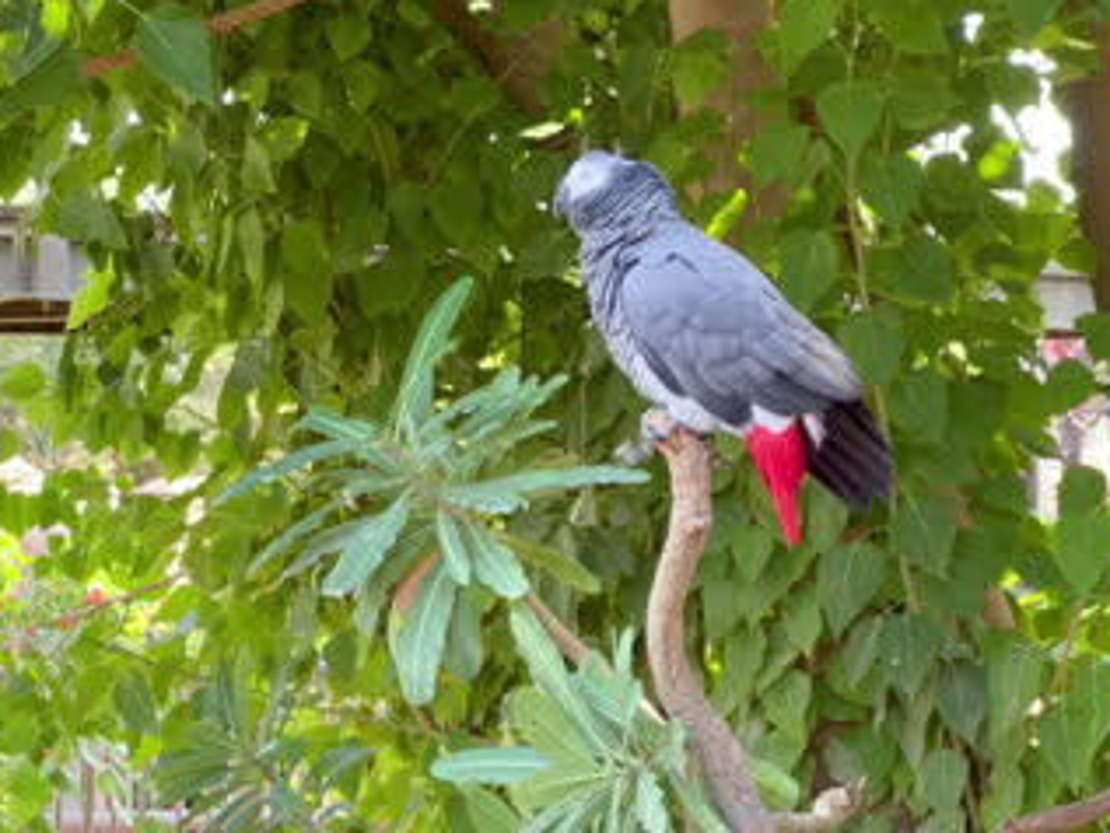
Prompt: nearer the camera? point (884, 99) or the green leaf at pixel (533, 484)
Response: green leaf at pixel (533, 484)

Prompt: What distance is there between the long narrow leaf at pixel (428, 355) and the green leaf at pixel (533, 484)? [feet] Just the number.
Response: 0.4

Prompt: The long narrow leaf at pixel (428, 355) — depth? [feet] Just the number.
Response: 7.0

